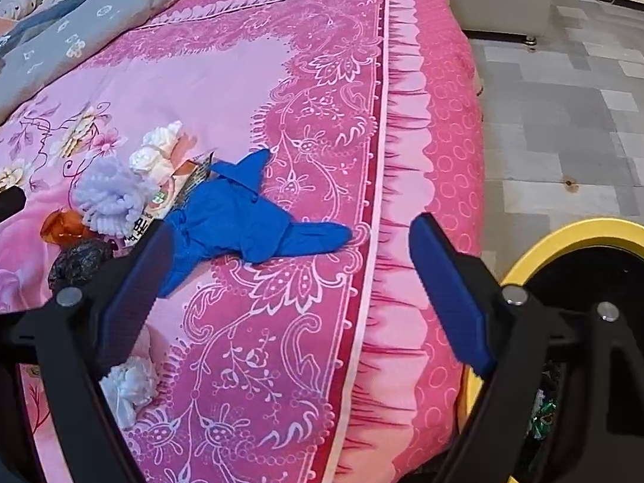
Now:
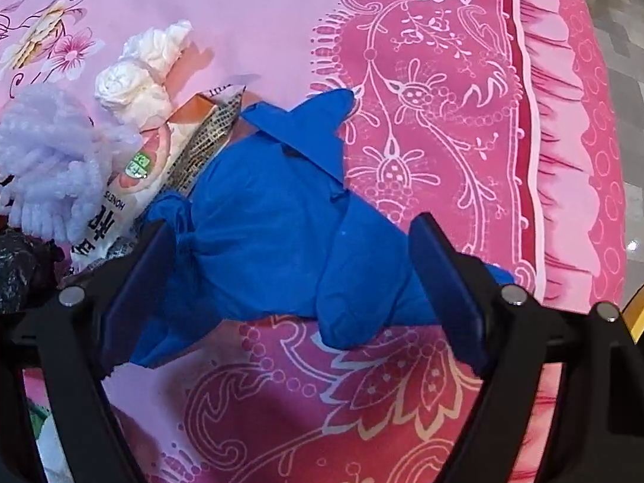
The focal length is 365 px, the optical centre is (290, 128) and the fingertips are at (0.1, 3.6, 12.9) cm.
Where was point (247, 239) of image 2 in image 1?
[208, 217]
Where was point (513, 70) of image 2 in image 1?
[372, 119]
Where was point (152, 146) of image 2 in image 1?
[165, 188]
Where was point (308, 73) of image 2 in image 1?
[248, 143]
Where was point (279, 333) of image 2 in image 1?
[229, 266]
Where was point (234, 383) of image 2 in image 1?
[208, 296]
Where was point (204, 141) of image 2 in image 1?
[192, 185]
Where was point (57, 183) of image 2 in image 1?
[118, 205]
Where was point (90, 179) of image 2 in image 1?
[136, 202]
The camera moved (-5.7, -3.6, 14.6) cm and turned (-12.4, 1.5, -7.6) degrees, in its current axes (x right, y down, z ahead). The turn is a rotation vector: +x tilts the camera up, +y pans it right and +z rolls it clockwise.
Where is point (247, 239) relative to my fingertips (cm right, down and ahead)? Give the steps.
In image 1: (208, 217)
Lens distortion: small
Without the rotation = (208, 217) rotated by (12.4, -1.5, 7.6) degrees = (194, 125)
Shift in y = 125 − 239 = -114 px
Pixels from centre = 125 − 128 = -3 px
Depth = (focal length × move down − pixels from centre × move ahead) / shift = (365 × (-3.6) − (-3) × 14.6) / (-114) = (-1314 − (-43.8)) / (-114) = -1270.2 / (-114) = 11.1 cm
Right of the camera = (x − centre x) × depth / focal length = (247 − 290) × 11.1 / 365 = -1.3 cm
Down from the camera = (y − centre y) × depth / focal length = (239 − 128) × 11.1 / 365 = 3.4 cm
From the fingertips = (right, down, depth) − fingertips = (-1.3, 3.4, 11.1) − (0.1, 3.6, 12.9) = (-1.4, -0.2, -1.8) cm
Would the fingertips close on that exact spot? yes
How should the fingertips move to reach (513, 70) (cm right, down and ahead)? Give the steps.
In image 1: (372, 119)
Lens distortion: too large to triangulate
Depth ≈ 18.1 cm
Right of the camera ≈ 13.0 cm
Down from the camera ≈ -3.3 cm
From the fingertips = (right, down, depth) − fingertips = (13.0, -3.3, 18.1) − (0.1, 3.6, 12.9) = (12.9, -6.9, 5.2) cm
Would the fingertips close on that exact spot? no
